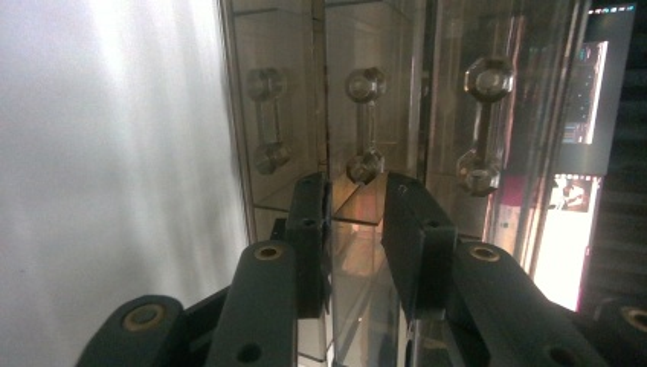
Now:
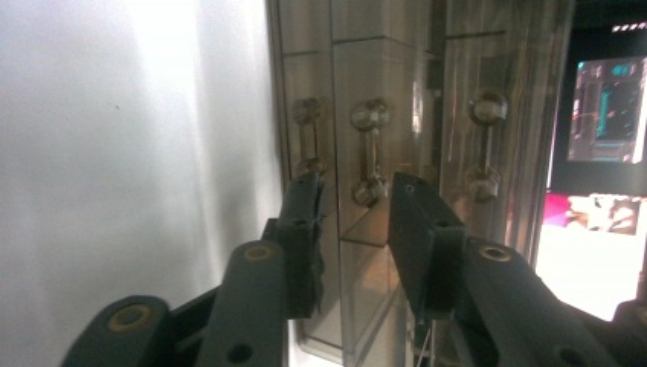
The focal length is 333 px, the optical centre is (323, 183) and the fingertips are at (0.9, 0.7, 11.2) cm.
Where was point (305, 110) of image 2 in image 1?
[263, 84]
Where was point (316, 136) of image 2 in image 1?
[277, 116]
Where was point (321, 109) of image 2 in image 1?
[283, 82]
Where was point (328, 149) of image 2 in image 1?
[294, 130]
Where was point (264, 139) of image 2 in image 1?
[217, 119]
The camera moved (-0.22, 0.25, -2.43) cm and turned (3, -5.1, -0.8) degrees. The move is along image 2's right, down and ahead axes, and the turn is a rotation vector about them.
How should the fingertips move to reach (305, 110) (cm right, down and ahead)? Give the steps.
Same point in image 1: (263, 84)
Lens distortion: small
Without the rotation = (263, 84) rotated by (-3, 5.1, 0.8) degrees = (295, 103)
Parallax in x = 295 − 305 = -10 px
Pixels from centre = 295 − 323 = -28 px
Depth = (focal length × move right − pixels from centre × move ahead) ÷ parallax = (333 × (-0.22) − (-28) × (-2.43)) ÷ (-10) = (-73.26 − 68.04) ÷ (-10) = -141.3 ÷ (-10) = 14.1 cm
Right of the camera = (x − centre x) × depth ÷ focal length = (305 − 323) × 14.1 ÷ 333 = -0.8 cm
Down from the camera = (y − centre y) × depth ÷ focal length = (110 − 183) × 14.1 ÷ 333 = -3.1 cm
Offset = (right, down, depth) − fingertips = (-0.8, -3.1, 14.1) − (0.9, 0.7, 11.2) = (-1.7, -3.8, 2.9) cm
Would the fingertips close on that exact spot? no
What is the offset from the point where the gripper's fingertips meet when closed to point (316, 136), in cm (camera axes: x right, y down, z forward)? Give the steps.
Same point in image 1: (277, 116)
Lens distortion: small
Without the rotation = (277, 116) rotated by (-3, 5.1, 0.8) degrees = (308, 134)
Parallax in x = 308 − 316 = -8 px, too small to triangulate
Depth ≈ 14.3 cm
Right of the camera = (x − centre x) × depth ÷ focal length = (316 − 323) × 14.3 ÷ 333 = -0.3 cm
Down from the camera = (y − centre y) × depth ÷ focal length = (136 − 183) × 14.3 ÷ 333 = -2.0 cm
Offset = (right, down, depth) − fingertips = (-0.3, -2.0, 14.3) − (0.9, 0.7, 11.2) = (-1.2, -2.7, 3.1) cm
Would the fingertips close on that exact spot? no
